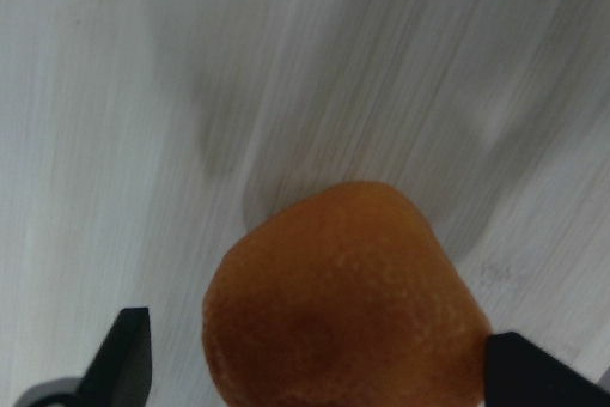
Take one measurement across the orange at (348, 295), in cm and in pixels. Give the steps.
Real size ≈ 7.0 cm
Opposite edges: (206, 295), (471, 295)
Size in the image = 471 − 206 = 265 px
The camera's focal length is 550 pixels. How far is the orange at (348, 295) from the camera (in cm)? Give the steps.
Depth = focal length × real size ÷ size in the image = 550 × 7.0 ÷ 265 = 14.5 cm
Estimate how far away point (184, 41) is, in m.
0.156
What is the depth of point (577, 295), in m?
0.200
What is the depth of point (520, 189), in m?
0.180
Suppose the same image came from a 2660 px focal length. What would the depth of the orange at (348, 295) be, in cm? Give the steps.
Depth = focal length × real size ÷ size in the image = 2660 × 7.0 ÷ 265 = 70.3 cm
